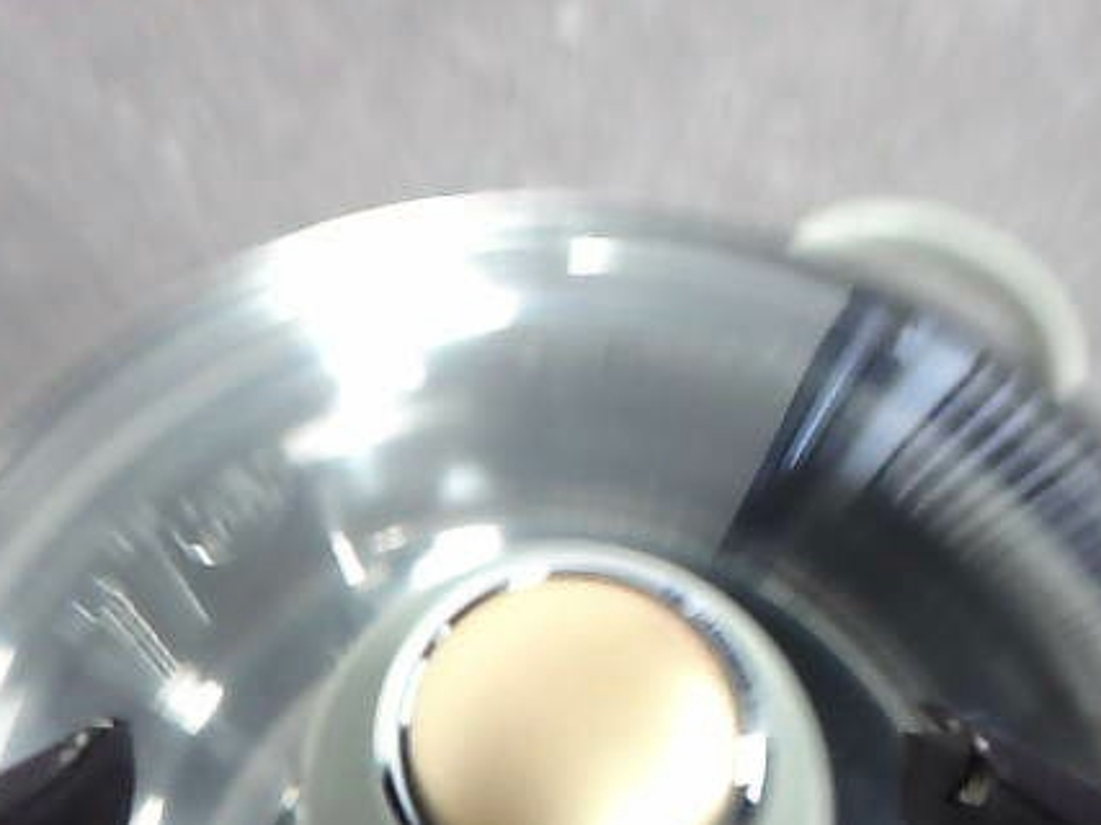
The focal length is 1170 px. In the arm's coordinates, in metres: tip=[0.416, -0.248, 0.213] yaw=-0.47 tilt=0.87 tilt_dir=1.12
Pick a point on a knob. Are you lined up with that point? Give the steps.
Knob: pixel (571, 766)
Spot straight below the gripper: (524, 753)
Gap right in the picture ~ 0.005 m
Gap up in the picture ~ -0.002 m
Picture right, in the arm's axes = (cos(yaw), sin(yaw)) = (cos(-0.47), sin(-0.47)) = (0.892, -0.453)
Picture up, in the arm's axes = (-sin(yaw), cos(yaw)) = (0.453, 0.892)
Move = gap right * picture right + gap up * picture up = 0.005 * (0.892, -0.453) + (-0.002) * (0.453, 0.892) = (0.004, -0.004) m
Goal = tip + move = (0.416, -0.248) + (0.004, -0.004) = (0.420, -0.252) m
Distance to move = sqrt(0.004**2 + (-0.004)**2) = 0.006 m
Lined up (within 0.02 m)? 0.006 < 0.02, so yes
